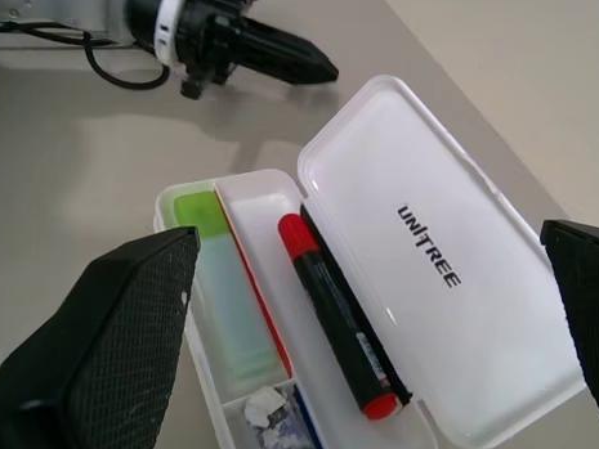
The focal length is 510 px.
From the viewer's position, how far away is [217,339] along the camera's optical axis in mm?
257

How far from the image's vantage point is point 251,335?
25.9 centimetres

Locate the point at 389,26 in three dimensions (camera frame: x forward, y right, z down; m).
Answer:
(0.545, 0.100, -0.218)

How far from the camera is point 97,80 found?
39.9 centimetres

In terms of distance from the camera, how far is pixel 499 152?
421mm

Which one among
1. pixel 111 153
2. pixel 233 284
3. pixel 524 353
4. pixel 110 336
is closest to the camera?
pixel 110 336

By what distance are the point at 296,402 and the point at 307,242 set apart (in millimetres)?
87

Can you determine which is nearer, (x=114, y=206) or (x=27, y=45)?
(x=114, y=206)

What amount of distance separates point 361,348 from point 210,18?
0.732 feet

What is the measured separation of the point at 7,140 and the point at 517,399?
1.106 feet

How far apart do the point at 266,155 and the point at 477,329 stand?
7.81 inches

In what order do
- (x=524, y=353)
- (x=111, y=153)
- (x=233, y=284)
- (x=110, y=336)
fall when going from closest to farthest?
1. (x=110, y=336)
2. (x=524, y=353)
3. (x=233, y=284)
4. (x=111, y=153)

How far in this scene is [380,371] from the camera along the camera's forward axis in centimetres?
24.1

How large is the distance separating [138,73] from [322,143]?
0.179 meters

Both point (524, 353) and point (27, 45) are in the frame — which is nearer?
point (524, 353)

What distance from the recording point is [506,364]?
0.222 meters

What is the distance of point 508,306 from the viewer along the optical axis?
0.746ft

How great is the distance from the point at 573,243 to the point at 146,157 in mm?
308

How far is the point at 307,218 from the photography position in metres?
0.309

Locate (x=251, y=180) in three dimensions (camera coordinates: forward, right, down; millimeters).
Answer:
(323, -29, -28)

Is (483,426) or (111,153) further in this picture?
(111,153)

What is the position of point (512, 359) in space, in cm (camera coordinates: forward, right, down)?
(22.2, 9.4, 6.0)

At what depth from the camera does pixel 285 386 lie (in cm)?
23.9
